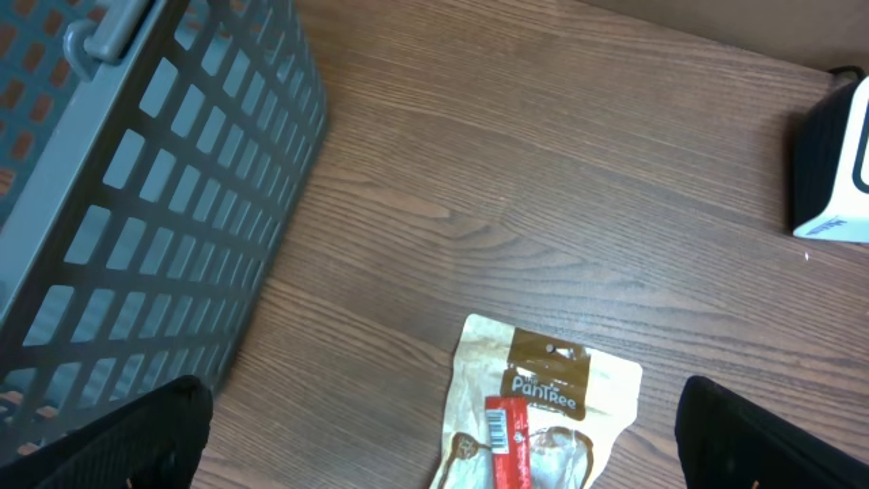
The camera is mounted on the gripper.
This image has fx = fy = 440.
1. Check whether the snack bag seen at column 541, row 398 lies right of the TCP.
yes
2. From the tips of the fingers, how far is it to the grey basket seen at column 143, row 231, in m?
Close to 0.192m.
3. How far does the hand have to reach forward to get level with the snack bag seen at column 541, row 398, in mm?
The snack bag seen at column 541, row 398: 196mm.
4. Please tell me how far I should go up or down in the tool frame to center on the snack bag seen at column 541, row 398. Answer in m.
Move 0.196m down.
